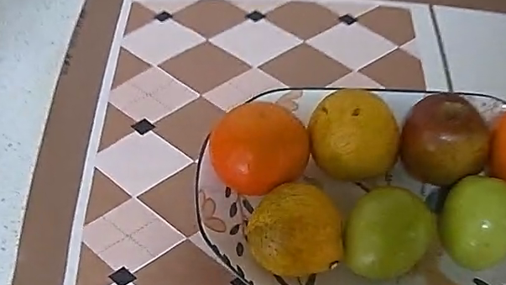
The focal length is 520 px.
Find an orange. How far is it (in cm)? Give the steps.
Pixel: (258, 144)
Opposite edges: (214, 167), (303, 125)
Apparent size = √((303 - 214)² + (167 - 125)²) = 98 px
Real size ≈ 6.1 cm
Depth = focal length × real size / apparent size = 520 × 6.1 / 98 = 32.4 cm
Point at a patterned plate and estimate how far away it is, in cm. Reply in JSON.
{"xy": [220, 212], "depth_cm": 33.1}
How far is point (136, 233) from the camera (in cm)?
34.6
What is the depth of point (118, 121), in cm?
38.6
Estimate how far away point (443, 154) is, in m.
0.312
